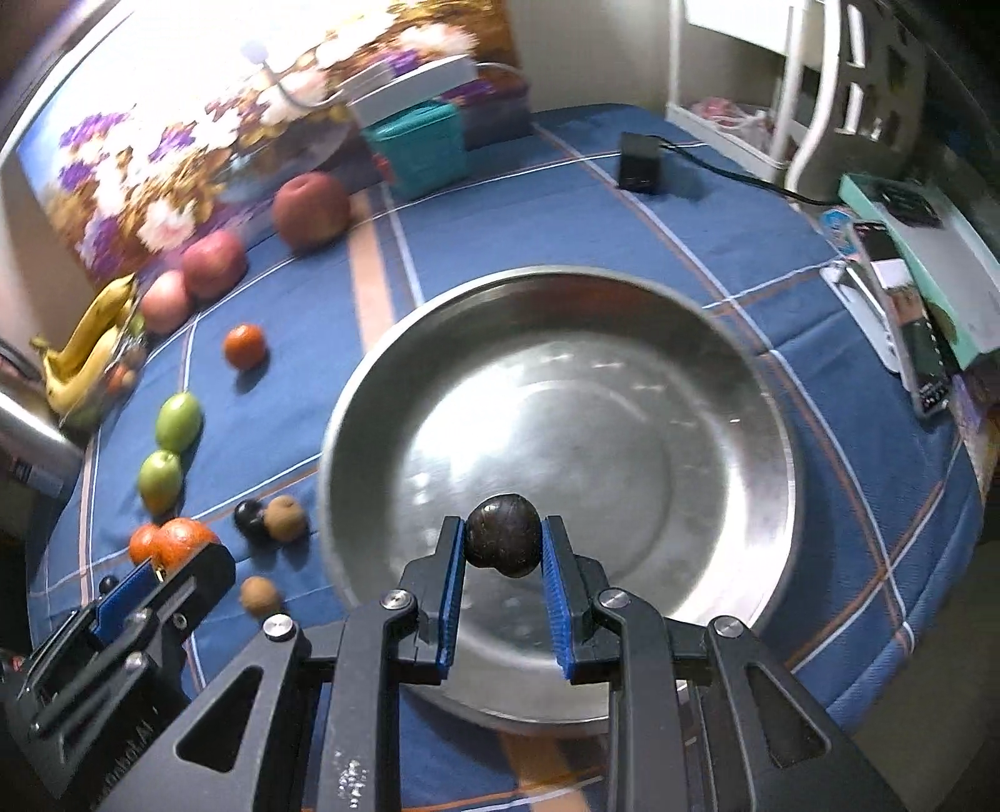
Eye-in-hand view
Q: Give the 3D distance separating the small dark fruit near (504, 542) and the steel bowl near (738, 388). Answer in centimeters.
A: About 15 cm apart.
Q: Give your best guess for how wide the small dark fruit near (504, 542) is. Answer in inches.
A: Around 1 in across.
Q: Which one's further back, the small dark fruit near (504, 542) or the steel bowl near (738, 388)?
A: The more distant is the steel bowl.
